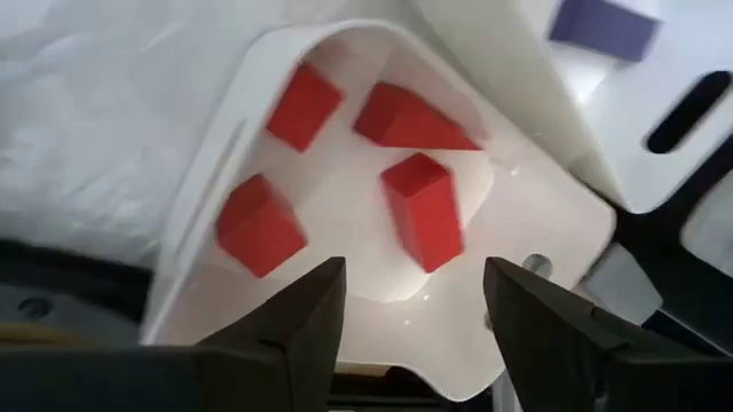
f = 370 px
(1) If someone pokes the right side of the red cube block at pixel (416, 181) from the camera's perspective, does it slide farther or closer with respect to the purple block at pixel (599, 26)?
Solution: Farther.
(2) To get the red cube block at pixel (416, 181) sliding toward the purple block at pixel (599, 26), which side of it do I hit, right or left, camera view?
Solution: Left.
